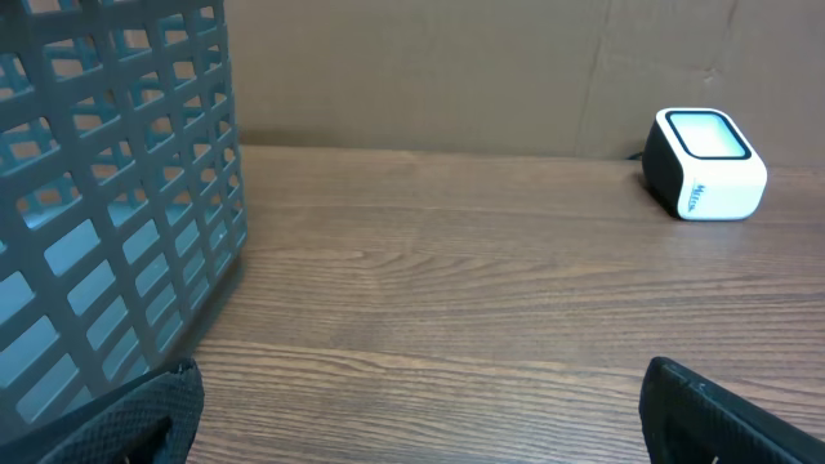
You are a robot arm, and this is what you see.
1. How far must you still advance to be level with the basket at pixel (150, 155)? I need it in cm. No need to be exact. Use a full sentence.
The gripper's remaining advance to be level with the basket at pixel (150, 155) is 14 cm.
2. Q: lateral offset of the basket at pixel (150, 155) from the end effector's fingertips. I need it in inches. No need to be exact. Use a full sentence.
Seen from the wrist camera, the basket at pixel (150, 155) is offset from the fingertips by 5 in left.
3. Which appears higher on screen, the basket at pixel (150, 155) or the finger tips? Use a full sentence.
In the picture, the basket at pixel (150, 155) appears higher than the finger tips.
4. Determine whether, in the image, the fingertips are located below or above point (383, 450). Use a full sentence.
In the image, the fingertips are above point (383, 450).
